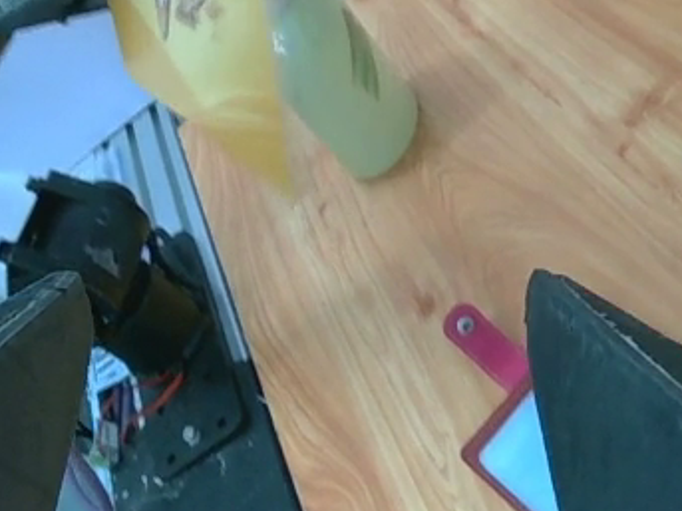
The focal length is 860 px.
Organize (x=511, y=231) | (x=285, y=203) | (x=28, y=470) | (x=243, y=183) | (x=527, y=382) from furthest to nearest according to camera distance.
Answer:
(x=243, y=183)
(x=285, y=203)
(x=511, y=231)
(x=527, y=382)
(x=28, y=470)

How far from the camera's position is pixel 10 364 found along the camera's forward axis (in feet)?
0.359

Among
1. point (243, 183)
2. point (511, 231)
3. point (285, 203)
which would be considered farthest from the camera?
point (243, 183)

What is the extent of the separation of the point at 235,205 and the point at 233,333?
11.9cm

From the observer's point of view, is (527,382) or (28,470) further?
(527,382)

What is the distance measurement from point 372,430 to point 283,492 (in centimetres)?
6.1

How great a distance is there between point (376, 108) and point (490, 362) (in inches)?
7.46

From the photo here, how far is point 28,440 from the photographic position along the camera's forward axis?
117mm

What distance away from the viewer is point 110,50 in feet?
2.541

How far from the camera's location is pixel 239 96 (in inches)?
5.61

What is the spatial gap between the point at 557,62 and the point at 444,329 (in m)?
0.195

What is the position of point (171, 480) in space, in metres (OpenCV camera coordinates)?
(-0.104, 0.137, 0.527)

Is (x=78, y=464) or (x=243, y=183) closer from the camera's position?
(x=78, y=464)

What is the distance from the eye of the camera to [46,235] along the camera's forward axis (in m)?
0.488

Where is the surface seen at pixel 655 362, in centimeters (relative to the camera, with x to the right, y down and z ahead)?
(3.6, 1.2, 10.1)

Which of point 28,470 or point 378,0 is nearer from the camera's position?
point 28,470

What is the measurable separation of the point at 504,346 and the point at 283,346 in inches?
5.99

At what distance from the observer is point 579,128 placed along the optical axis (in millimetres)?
509

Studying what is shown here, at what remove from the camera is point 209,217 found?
2.189 feet

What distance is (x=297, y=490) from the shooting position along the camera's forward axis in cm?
48.0

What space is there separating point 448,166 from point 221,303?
0.610 feet

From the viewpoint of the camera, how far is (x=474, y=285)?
49.1 cm

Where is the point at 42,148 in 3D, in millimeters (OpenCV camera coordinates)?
(-291, -105, 814)
